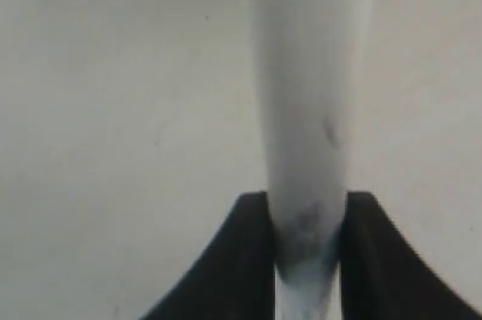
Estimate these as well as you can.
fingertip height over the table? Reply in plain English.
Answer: The tips are 11 cm up.
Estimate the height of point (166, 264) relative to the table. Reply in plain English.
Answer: It's 0 cm up.
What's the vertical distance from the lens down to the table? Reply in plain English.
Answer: It's 20 cm up.
